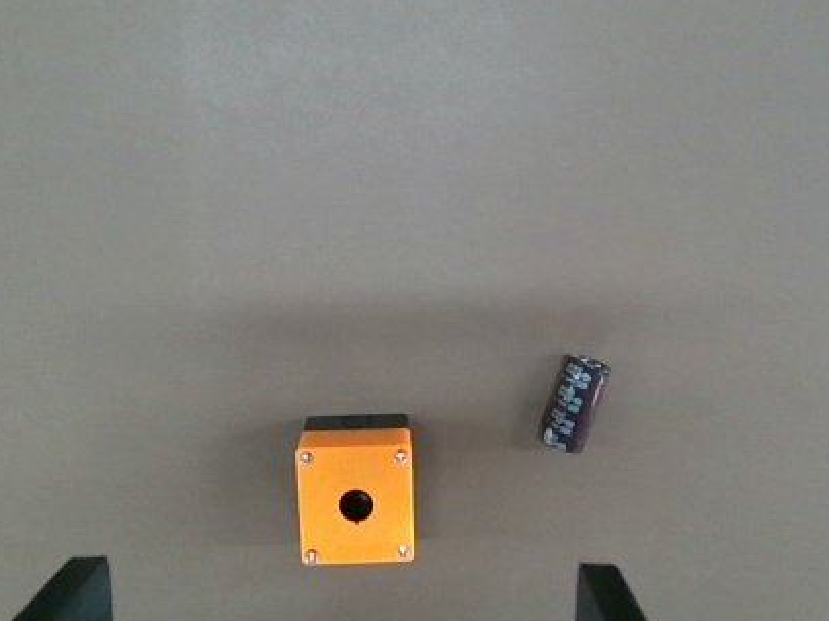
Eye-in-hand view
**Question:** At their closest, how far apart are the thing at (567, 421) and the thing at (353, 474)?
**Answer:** 0.09 metres

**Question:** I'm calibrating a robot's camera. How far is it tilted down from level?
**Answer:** 79°

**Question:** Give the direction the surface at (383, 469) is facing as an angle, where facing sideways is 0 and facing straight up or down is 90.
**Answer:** 87°

